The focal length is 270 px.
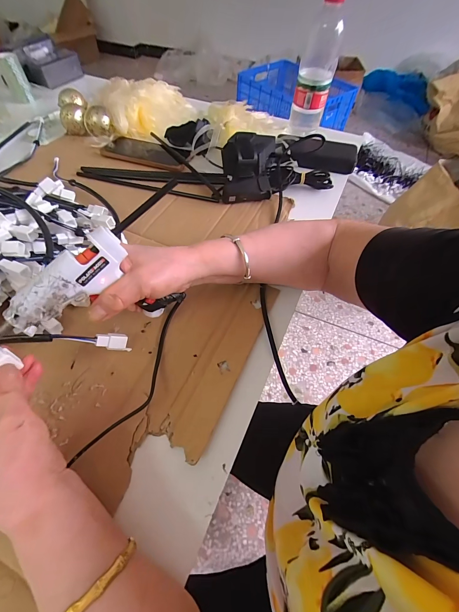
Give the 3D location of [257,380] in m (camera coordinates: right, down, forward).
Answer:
(0.030, 0.080, 0.293)

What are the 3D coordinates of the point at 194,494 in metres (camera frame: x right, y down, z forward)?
(-0.032, 0.167, 0.241)

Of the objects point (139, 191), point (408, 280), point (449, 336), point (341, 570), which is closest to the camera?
point (341, 570)

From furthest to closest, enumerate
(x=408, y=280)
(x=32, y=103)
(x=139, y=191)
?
1. (x=32, y=103)
2. (x=139, y=191)
3. (x=408, y=280)

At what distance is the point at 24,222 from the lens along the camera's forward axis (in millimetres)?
332

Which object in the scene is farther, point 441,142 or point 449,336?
point 441,142

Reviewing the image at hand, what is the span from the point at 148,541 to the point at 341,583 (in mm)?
146

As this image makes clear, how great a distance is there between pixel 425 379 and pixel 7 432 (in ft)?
0.99

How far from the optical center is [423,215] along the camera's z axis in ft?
3.95

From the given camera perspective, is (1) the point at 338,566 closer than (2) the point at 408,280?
Yes

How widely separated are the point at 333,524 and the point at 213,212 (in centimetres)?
40.0

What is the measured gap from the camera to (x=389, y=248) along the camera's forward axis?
28.2cm

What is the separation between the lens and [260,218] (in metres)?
0.43

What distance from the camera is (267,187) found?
0.44 meters

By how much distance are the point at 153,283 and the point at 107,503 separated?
0.19 meters

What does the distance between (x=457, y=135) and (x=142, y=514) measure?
9.692 feet

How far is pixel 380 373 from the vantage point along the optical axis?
251 mm

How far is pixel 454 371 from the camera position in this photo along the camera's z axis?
19.9 cm

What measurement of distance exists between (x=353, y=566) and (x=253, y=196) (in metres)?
0.44

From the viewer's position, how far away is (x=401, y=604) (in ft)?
0.47

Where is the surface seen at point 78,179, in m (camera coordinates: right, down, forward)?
(-0.275, -0.231, 0.479)

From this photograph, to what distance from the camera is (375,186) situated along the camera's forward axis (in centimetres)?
184.1

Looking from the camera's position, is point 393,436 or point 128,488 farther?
point 128,488
